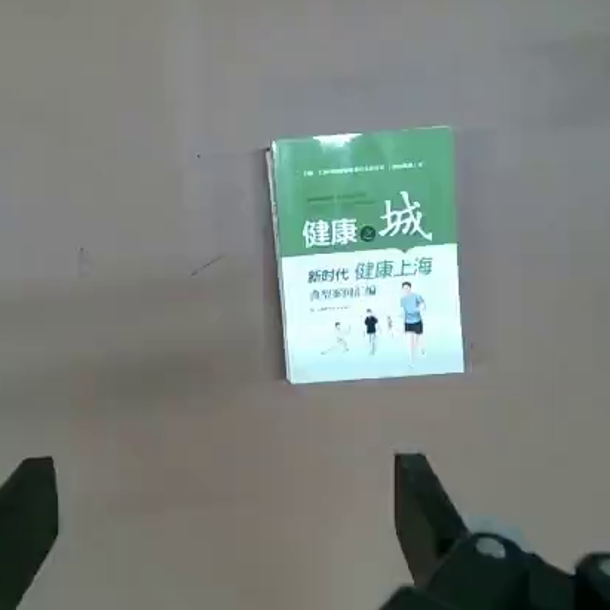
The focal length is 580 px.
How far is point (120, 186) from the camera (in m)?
0.595
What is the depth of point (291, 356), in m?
0.569
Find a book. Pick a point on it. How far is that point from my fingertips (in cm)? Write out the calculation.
Where the fingertips would meet: at (230, 457), depth ≈ 15.6 cm
Book: at (364, 202), depth ≈ 55.4 cm
Ahead = object depth - fingertip depth = 55.4 - 15.6 = 39.8 cm
Right of the fingertips ≈ 10.7 cm
Down from the fingertips ≈ -10.6 cm
Distance = sqrt(ahead^2 + right^2 + down^2) = sqrt(39.8^2 + 10.7^2 + (-10.6)^2) = 42.6 cm
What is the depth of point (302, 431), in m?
0.618
